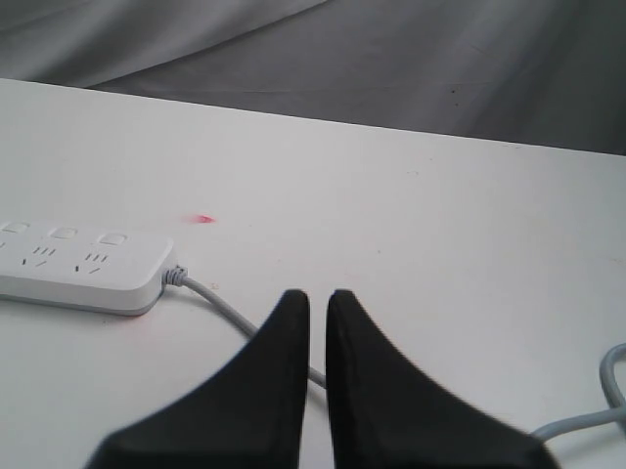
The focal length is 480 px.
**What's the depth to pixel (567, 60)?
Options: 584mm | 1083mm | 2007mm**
1083mm

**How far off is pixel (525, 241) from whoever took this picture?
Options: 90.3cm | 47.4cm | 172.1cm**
47.4cm

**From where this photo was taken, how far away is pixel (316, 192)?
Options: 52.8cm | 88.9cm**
52.8cm

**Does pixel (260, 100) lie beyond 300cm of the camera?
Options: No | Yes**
No

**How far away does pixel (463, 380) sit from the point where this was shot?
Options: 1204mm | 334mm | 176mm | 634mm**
334mm

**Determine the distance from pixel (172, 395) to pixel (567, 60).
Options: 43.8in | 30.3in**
43.8in

